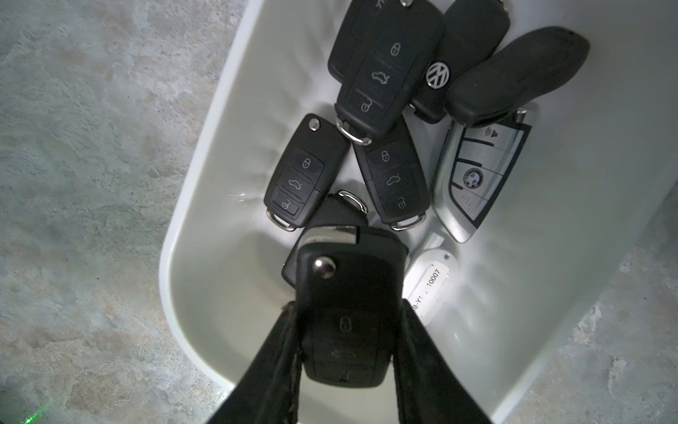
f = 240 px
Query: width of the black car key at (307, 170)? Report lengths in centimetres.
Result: Looks like 3.5 centimeters.
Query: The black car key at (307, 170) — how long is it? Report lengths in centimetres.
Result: Estimated 6.8 centimeters.
